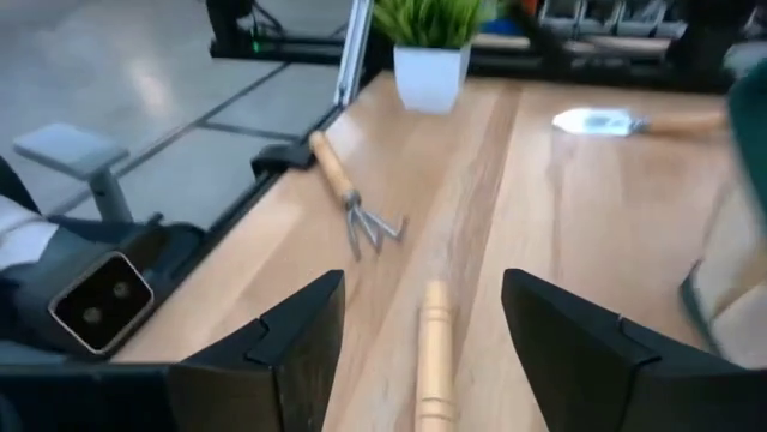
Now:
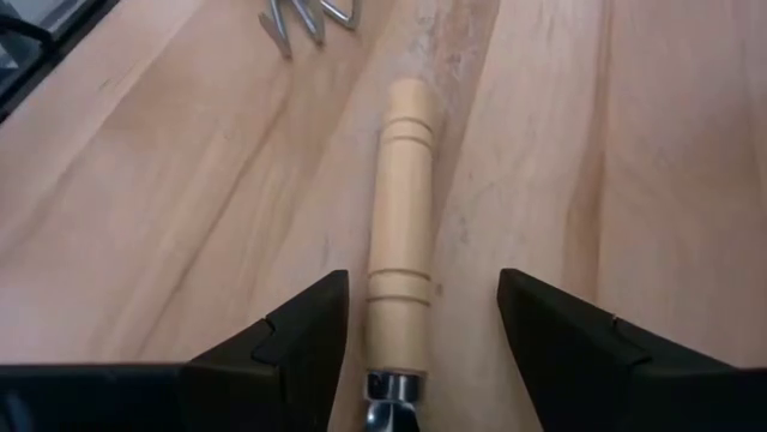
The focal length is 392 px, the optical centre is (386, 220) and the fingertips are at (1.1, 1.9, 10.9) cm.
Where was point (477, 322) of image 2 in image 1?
out of view
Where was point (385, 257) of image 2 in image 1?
[426, 390]
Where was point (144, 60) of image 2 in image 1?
[265, 252]
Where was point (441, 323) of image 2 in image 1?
out of view
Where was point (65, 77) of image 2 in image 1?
[215, 259]
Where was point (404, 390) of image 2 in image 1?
out of view
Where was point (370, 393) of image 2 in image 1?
out of view
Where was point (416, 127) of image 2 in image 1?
[442, 312]
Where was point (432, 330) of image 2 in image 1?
out of view
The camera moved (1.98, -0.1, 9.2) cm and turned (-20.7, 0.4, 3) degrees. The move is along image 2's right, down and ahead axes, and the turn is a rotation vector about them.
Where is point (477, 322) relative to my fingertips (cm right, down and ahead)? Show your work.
In image 1: out of view, so can't triangulate
Estimated depth ≈ 10.8 cm
Right of the camera = (x − centre x) × depth ÷ focal length = (477 − 386) × 10.8 ÷ 392 = 2.5 cm
Down from the camera = (y − centre y) × depth ÷ focal length = (322 − 220) × 10.8 ÷ 392 = 2.8 cm
Offset = (right, down, depth) − fingertips = (2.5, 2.8, 10.8) − (1.1, 1.9, 10.9) = (1.4, 0.9, -0.1) cm
Between the fingers? yes
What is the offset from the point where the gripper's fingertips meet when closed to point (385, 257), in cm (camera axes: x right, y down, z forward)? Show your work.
In image 1: (426, 390)
Lens distortion: small
With the camera's turn undone = (426, 390) rotated by (20.7, -0.4, -3) degrees = (425, 237)
Disparity in x = 425 − 385 = 40 px
Pixels from centre = 425 − 386 = 39 px
Depth = (focal length × move right − pixels from centre × move ahead) ÷ disparity = (392 × 1.98 − 39 × 9.2) ÷ 40 = (776.16 − 358.8) ÷ 40 = 417.36 ÷ 40 = 10.4 cm
Right of the camera = (x − centre x) × depth ÷ focal length = (385 − 386) × 10.4 ÷ 392 = 0.0 cm
Down from the camera = (y − centre y) × depth ÷ focal length = (257 − 220) × 10.4 ÷ 392 = 1.0 cm
Offset = (right, down, depth) − fingertips = (0.0, 1.0, 10.4) − (1.1, 1.9, 10.9) = (-1.1, -0.9, -0.5) cm
Between the fingers? yes
